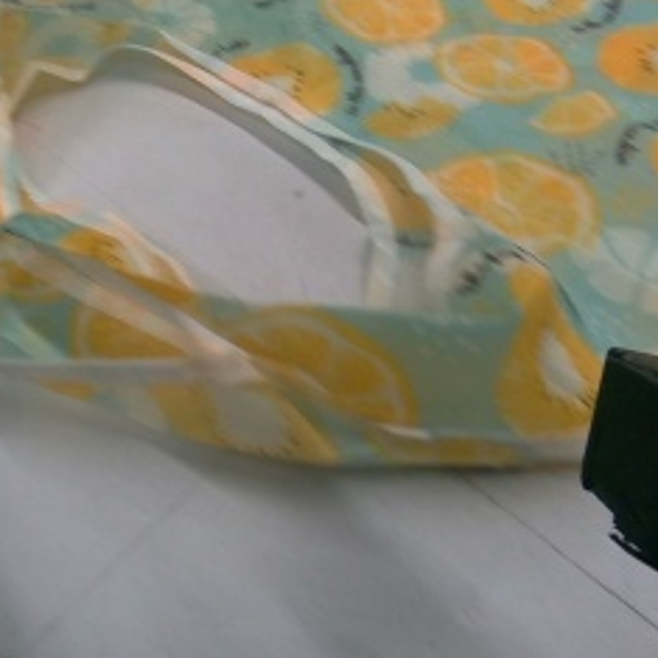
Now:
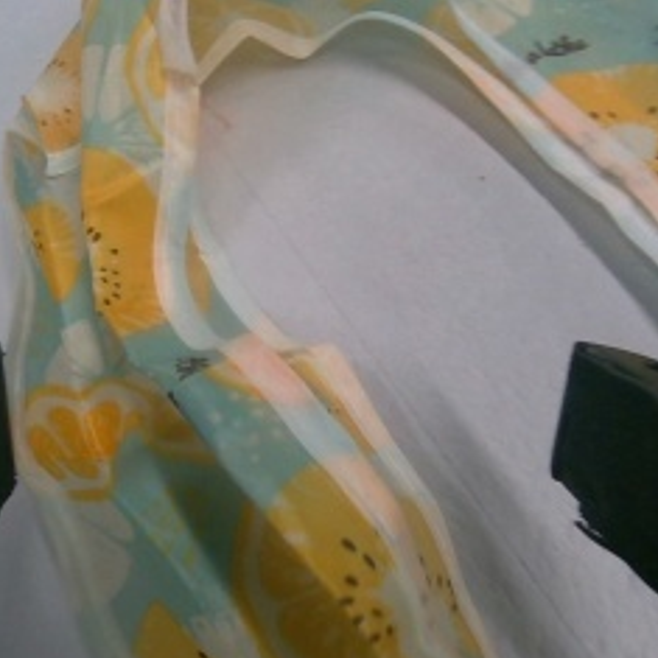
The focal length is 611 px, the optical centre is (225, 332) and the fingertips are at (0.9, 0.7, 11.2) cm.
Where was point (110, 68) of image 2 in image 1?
out of view
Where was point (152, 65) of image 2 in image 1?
out of view
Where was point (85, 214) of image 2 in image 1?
out of view
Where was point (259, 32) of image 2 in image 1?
[47, 68]
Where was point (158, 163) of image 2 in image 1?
out of view
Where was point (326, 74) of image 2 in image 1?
[98, 89]
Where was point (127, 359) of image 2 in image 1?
out of view
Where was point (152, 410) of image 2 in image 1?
[6, 271]
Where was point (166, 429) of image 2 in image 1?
[18, 279]
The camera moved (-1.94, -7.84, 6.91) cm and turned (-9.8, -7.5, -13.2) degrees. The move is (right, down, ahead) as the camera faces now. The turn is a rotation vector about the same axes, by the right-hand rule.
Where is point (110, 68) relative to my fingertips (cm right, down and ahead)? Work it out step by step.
Match in image 1: out of view, so can't triangulate
Estimated depth ~ 13.1 cm
Right of the camera = (x - centre x) * depth / focal length = (110 - 225) * 13.1 / 611 = -2.5 cm
Down from the camera = (y - centre y) * depth / focal length = (68 - 332) * 13.1 / 611 = -5.7 cm
From the fingertips = (right, down, depth) - fingertips = (-2.5, -5.7, 13.1) - (0.9, 0.7, 11.2) = (-3.4, -6.4, 1.9) cm
Between the fingers? no
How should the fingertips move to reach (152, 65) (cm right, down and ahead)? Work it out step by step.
Match in image 1: out of view, so can't triangulate
Estimated depth ~ 13.1 cm
Right of the camera = (x - centre x) * depth / focal length = (152 - 225) * 13.1 / 611 = -1.6 cm
Down from the camera = (y - centre y) * depth / focal length = (65 - 332) * 13.1 / 611 = -5.7 cm
From the fingertips = (right, down, depth) - fingertips = (-1.6, -5.7, 13.1) - (0.9, 0.7, 11.2) = (-2.5, -6.4, 1.9) cm
Between the fingers? no
